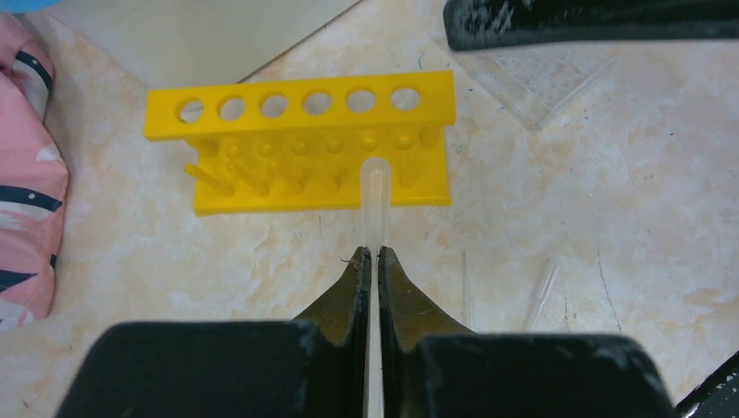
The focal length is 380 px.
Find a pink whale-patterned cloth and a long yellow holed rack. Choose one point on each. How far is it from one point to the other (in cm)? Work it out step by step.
Pink whale-patterned cloth: pixel (31, 165), depth ≈ 34.7 cm
Long yellow holed rack: pixel (281, 161), depth ≈ 33.7 cm
Gap across the image ≈ 23.6 cm
Depth gap = 34.7 - 33.7 = 1.0 cm
Total distance = √(gap across the image² + depth gap²) = √(23.6² + 1.0²) = 23.6 cm
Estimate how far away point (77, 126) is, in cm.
38.7
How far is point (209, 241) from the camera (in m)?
0.346
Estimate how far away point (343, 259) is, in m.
0.333
